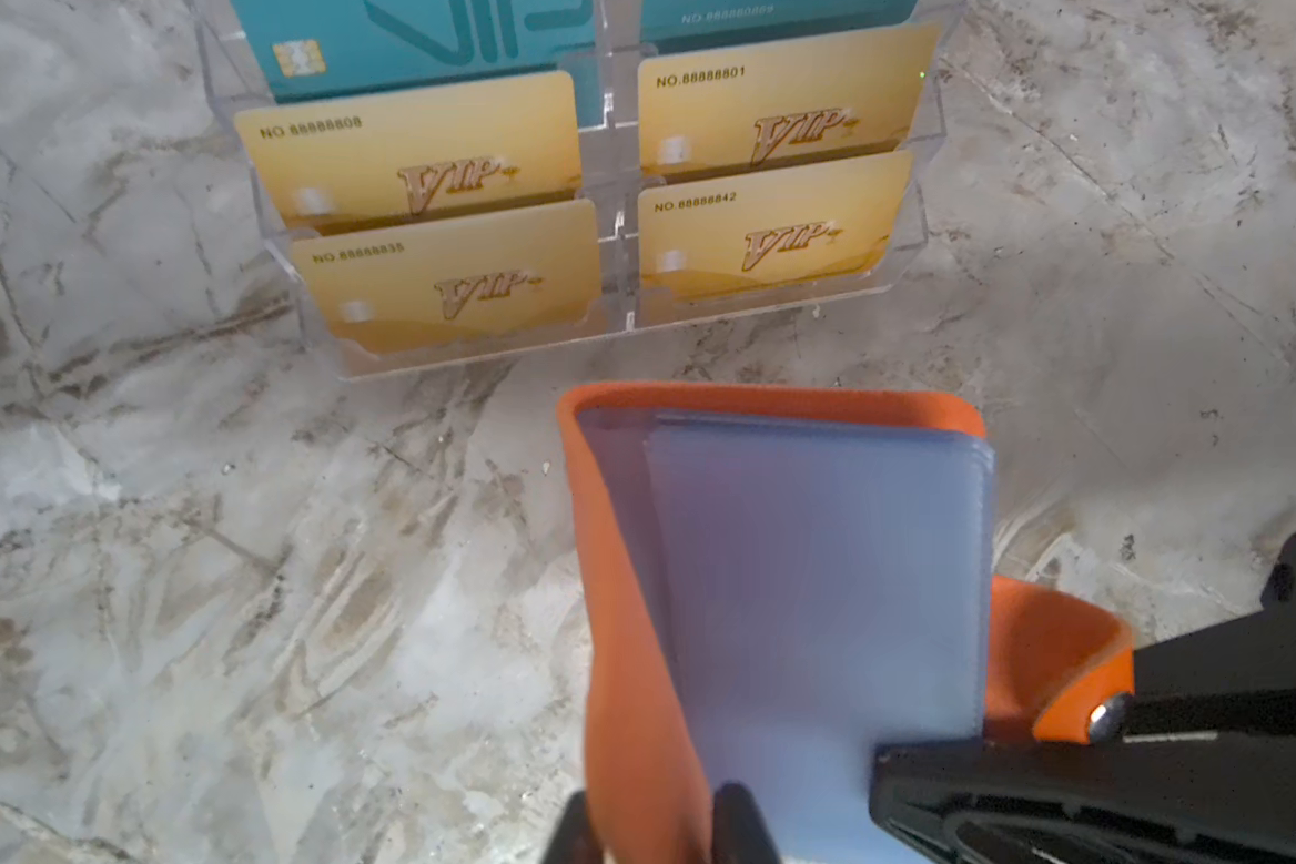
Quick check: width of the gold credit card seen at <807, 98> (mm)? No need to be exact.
35 mm

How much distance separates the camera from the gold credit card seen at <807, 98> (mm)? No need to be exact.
216 mm

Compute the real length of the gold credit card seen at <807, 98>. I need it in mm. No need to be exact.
85 mm

